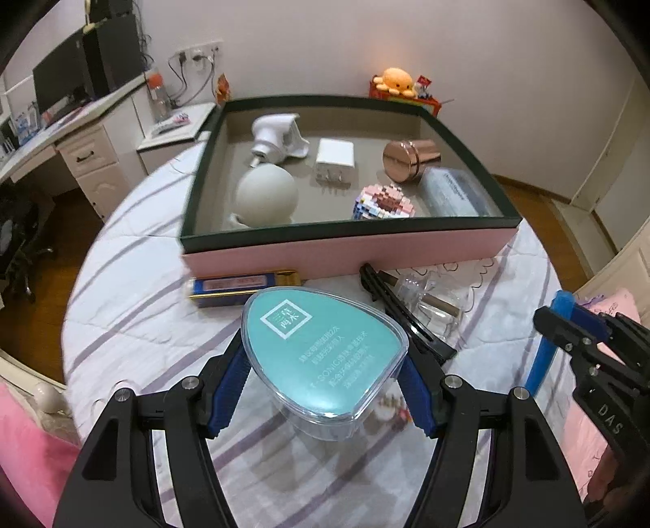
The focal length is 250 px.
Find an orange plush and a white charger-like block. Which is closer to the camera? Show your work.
Orange plush: pixel (396, 81), depth ≈ 85.1 cm
White charger-like block: pixel (335, 160), depth ≈ 23.2 cm
Compare the depths: 23.2 < 85.1
Answer: white charger-like block
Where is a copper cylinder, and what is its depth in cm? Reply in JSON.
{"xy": [407, 158], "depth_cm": 22.7}
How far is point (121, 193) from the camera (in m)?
0.806
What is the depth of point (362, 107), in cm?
28.8
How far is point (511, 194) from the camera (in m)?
1.546
